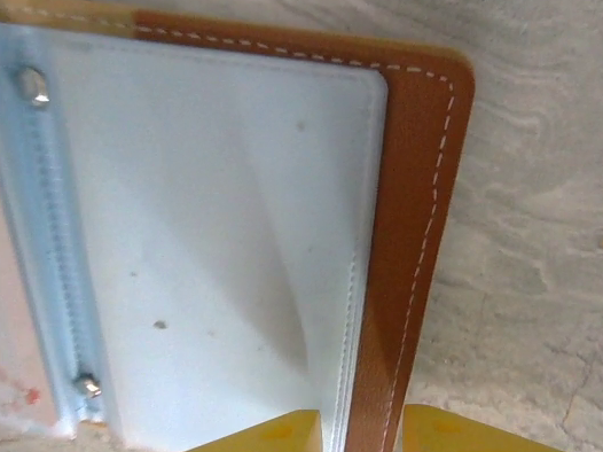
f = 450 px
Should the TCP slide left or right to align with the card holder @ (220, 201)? left
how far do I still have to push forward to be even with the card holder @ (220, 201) about 1.0 cm
